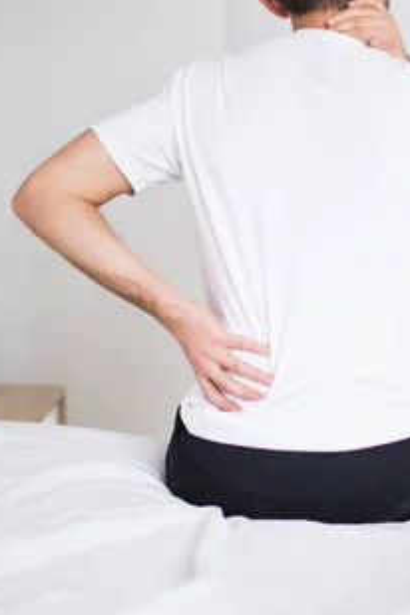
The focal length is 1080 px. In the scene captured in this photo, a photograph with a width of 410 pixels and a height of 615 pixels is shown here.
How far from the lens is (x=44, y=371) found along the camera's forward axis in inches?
124

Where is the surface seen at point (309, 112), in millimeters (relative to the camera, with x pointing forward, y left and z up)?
(1272, -123, 230)

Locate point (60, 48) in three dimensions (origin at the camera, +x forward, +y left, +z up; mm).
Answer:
(3058, 402, 723)

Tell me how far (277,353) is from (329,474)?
156 millimetres

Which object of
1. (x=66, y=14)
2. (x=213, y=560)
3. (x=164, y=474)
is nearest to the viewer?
(x=213, y=560)

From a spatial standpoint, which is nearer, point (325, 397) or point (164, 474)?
point (325, 397)

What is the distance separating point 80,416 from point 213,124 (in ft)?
6.61

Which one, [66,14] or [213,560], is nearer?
[213,560]

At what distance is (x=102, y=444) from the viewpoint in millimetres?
1570

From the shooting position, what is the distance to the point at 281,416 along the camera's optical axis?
1.28 metres

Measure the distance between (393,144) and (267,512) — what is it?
0.46m

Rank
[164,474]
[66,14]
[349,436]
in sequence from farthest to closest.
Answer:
[66,14] → [164,474] → [349,436]

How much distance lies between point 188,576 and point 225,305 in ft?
1.34

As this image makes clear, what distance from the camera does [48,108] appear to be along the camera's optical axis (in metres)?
3.07

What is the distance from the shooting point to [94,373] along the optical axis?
3.17 m

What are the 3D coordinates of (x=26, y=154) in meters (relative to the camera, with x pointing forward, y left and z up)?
(3.07, 0.50, 0.43)

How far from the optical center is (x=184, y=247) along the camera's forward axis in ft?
10.2

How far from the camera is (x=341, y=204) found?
1.26m

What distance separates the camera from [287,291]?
1284mm

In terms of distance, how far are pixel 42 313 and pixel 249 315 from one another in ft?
6.18

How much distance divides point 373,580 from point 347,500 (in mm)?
250

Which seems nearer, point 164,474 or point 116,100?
point 164,474

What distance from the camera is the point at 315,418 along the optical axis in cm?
126
